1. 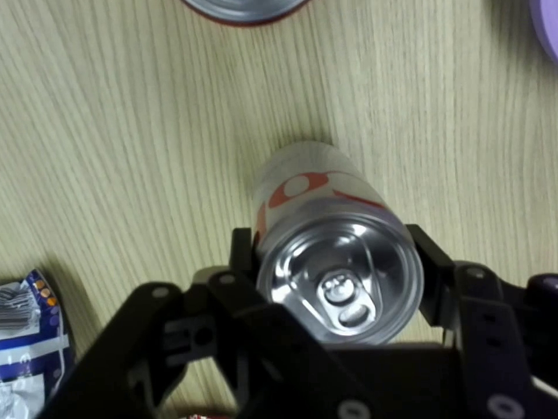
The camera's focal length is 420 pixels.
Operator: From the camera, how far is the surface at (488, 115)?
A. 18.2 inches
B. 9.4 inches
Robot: B
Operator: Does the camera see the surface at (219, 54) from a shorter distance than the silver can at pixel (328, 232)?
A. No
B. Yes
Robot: A
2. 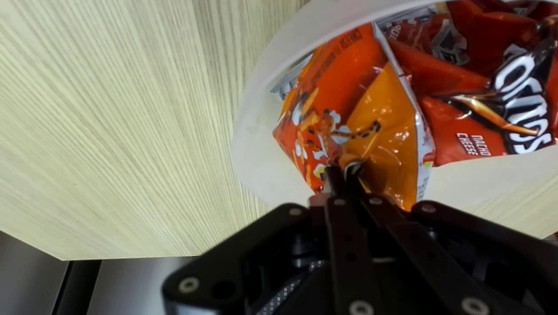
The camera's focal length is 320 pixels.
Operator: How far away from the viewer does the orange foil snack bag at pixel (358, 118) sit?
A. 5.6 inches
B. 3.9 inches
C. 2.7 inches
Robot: A
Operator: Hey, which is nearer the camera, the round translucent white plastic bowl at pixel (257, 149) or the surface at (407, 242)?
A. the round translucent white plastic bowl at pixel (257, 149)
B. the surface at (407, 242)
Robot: B
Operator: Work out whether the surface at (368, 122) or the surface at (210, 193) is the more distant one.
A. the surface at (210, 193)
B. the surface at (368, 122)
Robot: A
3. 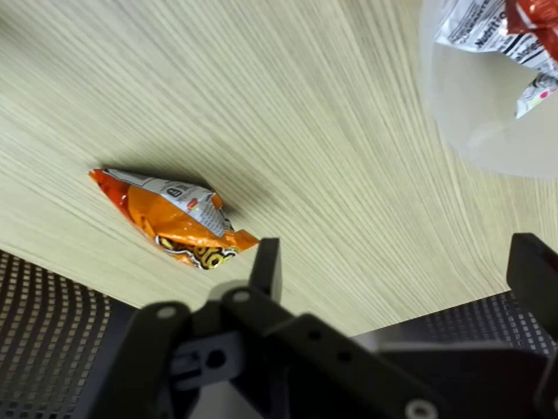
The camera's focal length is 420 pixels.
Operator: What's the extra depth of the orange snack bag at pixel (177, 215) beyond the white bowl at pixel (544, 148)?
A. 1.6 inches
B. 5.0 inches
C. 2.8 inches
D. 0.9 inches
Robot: C
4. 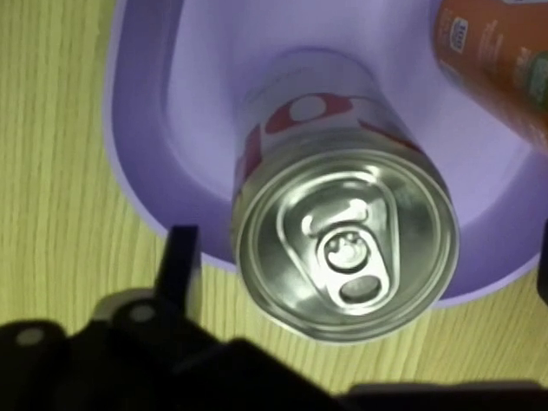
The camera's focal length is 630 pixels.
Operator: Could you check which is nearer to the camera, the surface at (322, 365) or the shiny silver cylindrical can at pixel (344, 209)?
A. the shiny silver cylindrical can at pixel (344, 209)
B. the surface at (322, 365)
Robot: A
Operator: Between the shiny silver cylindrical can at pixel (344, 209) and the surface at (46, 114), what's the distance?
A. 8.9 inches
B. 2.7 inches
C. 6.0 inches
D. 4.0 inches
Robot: C
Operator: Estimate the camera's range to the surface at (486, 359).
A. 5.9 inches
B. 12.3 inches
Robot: B
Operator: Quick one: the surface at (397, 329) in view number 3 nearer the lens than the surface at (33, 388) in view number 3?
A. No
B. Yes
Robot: A
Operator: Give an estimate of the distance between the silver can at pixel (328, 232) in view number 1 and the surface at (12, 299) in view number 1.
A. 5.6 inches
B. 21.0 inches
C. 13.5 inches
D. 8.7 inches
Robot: D
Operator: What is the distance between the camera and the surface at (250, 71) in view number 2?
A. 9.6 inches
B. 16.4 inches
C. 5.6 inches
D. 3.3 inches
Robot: A
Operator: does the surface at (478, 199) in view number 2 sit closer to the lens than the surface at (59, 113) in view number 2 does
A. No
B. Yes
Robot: B
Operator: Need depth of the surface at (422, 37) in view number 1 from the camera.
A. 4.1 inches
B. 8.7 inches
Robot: B
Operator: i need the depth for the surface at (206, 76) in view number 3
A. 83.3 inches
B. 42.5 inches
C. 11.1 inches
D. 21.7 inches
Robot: C
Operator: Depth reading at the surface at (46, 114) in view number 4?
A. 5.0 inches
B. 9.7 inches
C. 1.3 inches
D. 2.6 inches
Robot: B
